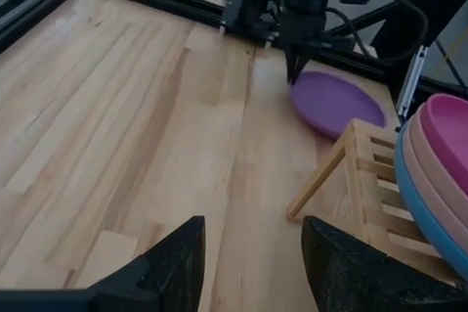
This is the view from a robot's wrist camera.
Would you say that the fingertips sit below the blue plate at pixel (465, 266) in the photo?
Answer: No
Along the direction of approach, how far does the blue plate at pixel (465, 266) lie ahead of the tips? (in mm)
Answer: 65 mm
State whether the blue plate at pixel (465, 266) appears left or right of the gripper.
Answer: Right
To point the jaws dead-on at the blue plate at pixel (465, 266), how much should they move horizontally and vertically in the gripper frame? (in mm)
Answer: Right by 134 mm / down by 61 mm
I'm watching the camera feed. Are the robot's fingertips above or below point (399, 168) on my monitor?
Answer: Below
